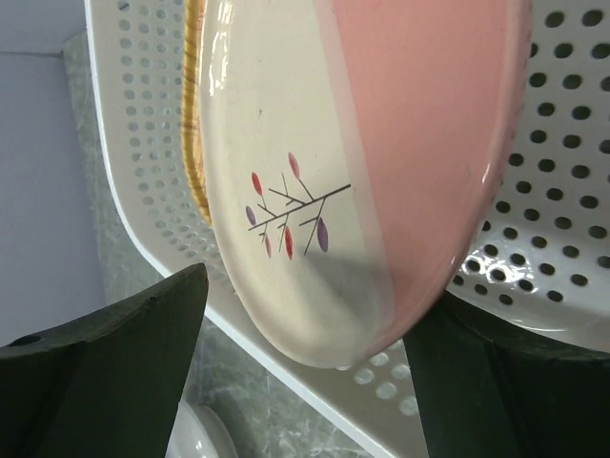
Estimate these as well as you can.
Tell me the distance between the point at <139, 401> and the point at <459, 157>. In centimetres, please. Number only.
9.7
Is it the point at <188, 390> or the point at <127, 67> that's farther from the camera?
point at <188, 390>
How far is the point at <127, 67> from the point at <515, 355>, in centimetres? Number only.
29.6
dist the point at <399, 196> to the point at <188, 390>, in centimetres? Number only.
50.6
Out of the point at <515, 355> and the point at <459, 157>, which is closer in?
point at <515, 355>
